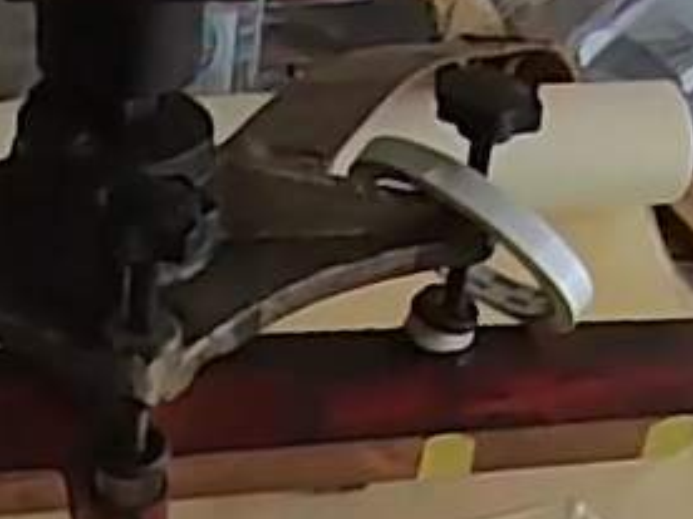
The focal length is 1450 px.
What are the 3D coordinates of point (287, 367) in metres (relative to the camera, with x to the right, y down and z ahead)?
(-0.021, 0.037, 0.508)

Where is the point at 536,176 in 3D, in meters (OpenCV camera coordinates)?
(0.102, -0.045, 0.784)

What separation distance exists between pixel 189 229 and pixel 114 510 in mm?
100

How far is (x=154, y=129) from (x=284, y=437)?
0.129 meters

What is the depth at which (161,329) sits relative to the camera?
15.78 inches

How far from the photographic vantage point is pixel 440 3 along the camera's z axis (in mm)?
883

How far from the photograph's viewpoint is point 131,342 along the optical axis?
397 mm

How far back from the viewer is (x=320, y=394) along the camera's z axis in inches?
20.02

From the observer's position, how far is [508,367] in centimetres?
52.8

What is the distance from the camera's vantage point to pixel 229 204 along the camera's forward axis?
457 millimetres

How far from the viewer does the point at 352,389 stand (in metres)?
0.512

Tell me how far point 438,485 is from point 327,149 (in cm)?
14.4

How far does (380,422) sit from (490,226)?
0.282 feet

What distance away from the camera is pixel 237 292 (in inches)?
17.16

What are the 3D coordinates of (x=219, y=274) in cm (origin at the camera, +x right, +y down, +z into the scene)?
(-3.9, 0.5, 44.5)

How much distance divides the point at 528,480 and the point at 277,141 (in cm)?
16.6

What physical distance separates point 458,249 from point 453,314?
36 mm

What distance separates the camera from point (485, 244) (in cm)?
48.7
